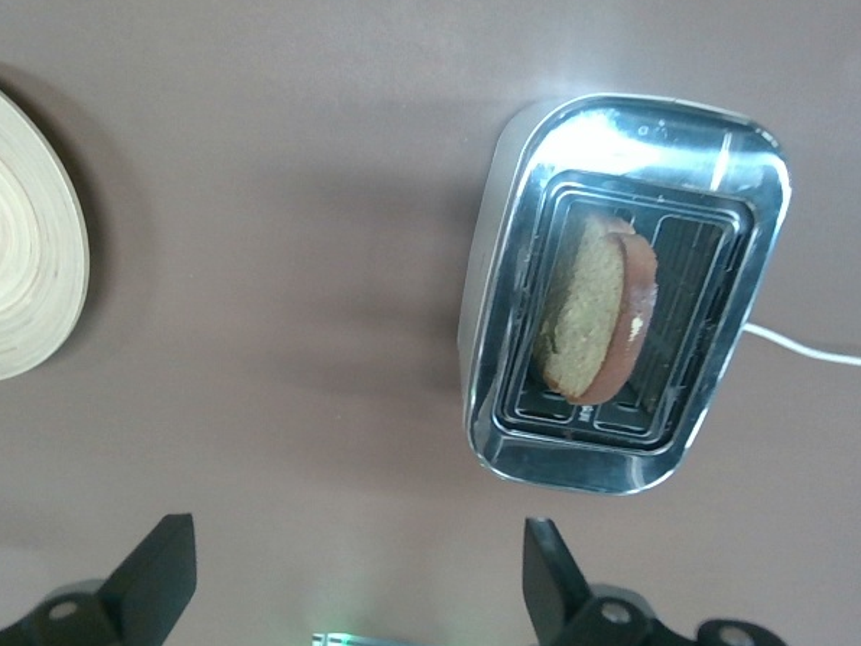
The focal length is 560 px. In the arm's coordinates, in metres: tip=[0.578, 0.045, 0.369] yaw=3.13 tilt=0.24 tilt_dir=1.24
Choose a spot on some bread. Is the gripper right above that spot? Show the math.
Bread: pixel (598, 304)
Going straight down, the gripper lands at: (417, 256)
Offset right in the image ≈ 0.107 m
Offset up in the image ≈ 0.021 m (as if seen from straight overhead; perspective puts the point's pixel below the landing spot)
Image right, in the arm's axes = (cos(yaw), sin(yaw)) = (cos(3.13), sin(3.13)) = (-1.000, 0.012)
Image up, in the arm's axes = (-sin(yaw), cos(yaw)) = (-0.012, -1.000)
Move = offset right × image right + offset up × image up = 0.107 × (-1.000, 0.012) + 0.021 × (-0.012, -1.000) = (-0.107, -0.020) m
New position = tip + move = (0.578, 0.045) + (-0.107, -0.020) = (0.471, 0.025) m
Distance to move = √((-0.107)² + (-0.020)²) = 0.109 m
Lined up (within 0.02 m)? 0.109 ≥ 0.02, so no
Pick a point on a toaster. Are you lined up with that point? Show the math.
Toaster: pixel (692, 174)
Going straight down, the gripper lands at: (417, 256)
Offset right in the image ≈ 0.157 m
Offset up in the image ≈ 0.088 m
Image right, in the arm's axes = (cos(yaw), sin(yaw)) = (cos(3.13), sin(3.13)) = (-1.000, 0.012)
Image up, in the arm's axes = (-sin(yaw), cos(yaw)) = (-0.012, -1.000)
Move = offset right × image right + offset up × image up = 0.157 × (-1.000, 0.012) + 0.088 × (-0.012, -1.000) = (-0.158, -0.086) m
New position = tip + move = (0.578, 0.045) + (-0.158, -0.086) = (0.420, -0.041) m
Distance to move = √((-0.158)² + (-0.086)²) = 0.180 m
Lined up (within 0.02 m)? 0.180 ≥ 0.02, so no
